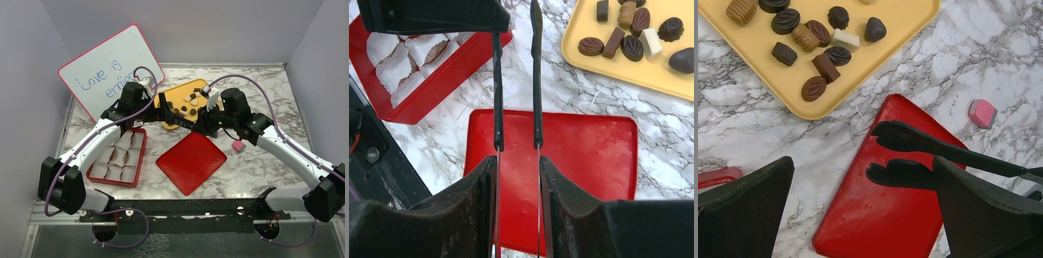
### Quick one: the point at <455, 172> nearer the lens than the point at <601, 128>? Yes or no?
No

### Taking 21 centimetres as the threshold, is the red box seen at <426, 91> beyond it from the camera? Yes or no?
Yes

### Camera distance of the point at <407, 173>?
Close to 42.5 centimetres.

